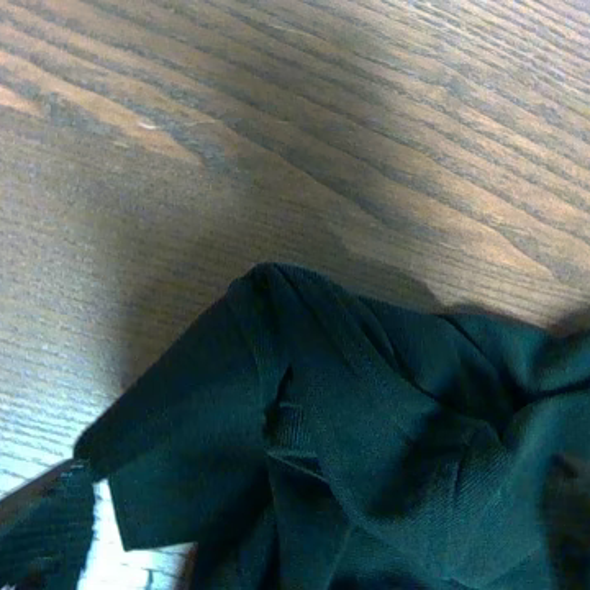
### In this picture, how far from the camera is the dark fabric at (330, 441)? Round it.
7in

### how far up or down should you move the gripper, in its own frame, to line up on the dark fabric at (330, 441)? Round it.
2in down

